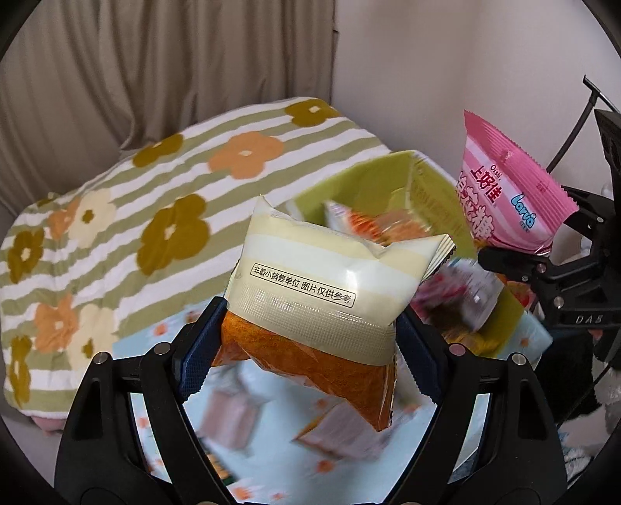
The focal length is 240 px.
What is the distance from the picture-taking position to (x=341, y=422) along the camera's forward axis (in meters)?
0.211

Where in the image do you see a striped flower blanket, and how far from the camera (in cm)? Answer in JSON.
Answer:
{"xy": [155, 218], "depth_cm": 67.4}

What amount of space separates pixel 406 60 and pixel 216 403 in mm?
1166

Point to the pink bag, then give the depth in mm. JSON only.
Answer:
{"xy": [509, 194], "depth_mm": 103}

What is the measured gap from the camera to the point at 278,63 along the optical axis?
103.7 cm

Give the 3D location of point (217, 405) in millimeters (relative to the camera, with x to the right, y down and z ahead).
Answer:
(-118, 212, 231)

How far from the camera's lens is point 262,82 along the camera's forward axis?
3.709 ft

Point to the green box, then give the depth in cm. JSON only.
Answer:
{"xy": [435, 202], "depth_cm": 37.5}

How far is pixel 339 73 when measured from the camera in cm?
109.9

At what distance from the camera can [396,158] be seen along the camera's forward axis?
36.5 cm

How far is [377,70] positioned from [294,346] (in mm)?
1177

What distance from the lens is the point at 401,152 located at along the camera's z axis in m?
0.364

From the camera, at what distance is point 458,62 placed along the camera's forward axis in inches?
21.20

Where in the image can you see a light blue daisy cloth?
[272, 458]

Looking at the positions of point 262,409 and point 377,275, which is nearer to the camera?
point 377,275

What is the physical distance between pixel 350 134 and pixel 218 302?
37.03 inches

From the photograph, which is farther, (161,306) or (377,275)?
(161,306)

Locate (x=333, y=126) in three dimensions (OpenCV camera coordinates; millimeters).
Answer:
(95, -472, 938)

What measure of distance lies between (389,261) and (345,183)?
27.1cm

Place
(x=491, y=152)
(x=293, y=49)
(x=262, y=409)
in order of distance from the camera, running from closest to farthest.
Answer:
1. (x=491, y=152)
2. (x=262, y=409)
3. (x=293, y=49)

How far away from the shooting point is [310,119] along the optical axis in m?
0.981
